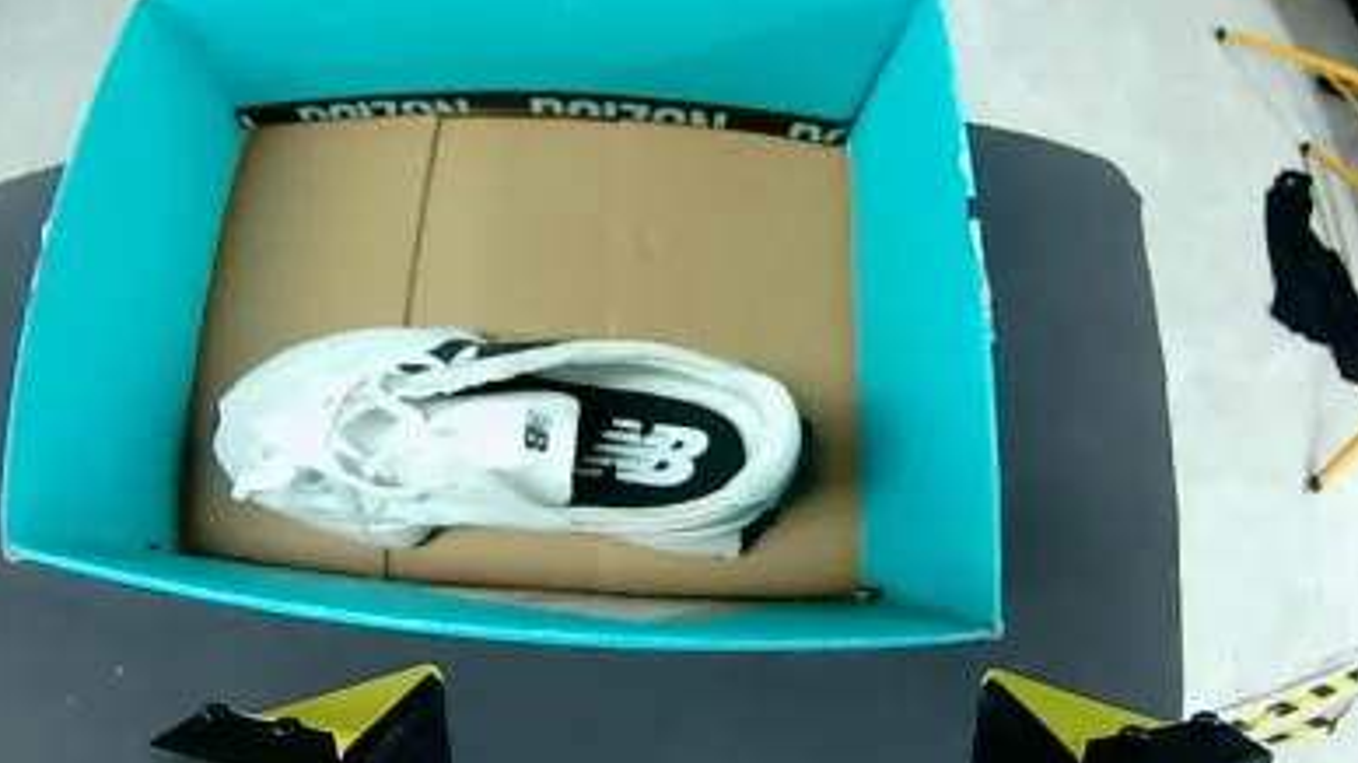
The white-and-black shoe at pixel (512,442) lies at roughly 29.5cm from the camera.
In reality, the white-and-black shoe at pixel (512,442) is 7.6cm wide.
